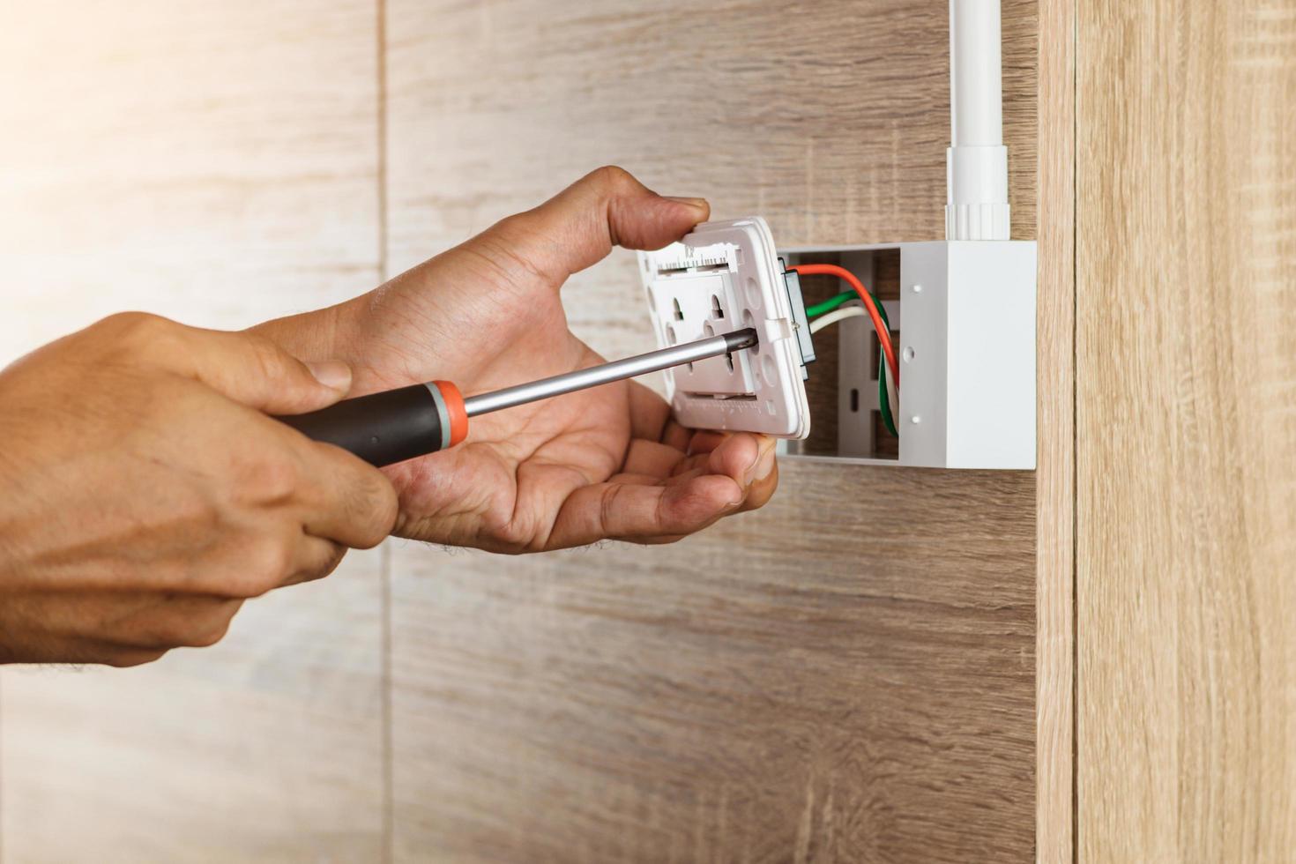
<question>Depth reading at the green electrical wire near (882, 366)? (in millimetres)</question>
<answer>598 millimetres</answer>
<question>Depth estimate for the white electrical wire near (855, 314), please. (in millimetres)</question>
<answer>607 millimetres</answer>
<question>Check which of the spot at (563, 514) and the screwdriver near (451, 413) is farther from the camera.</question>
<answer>the spot at (563, 514)</answer>
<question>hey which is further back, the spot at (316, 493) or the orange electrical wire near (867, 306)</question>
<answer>the orange electrical wire near (867, 306)</answer>
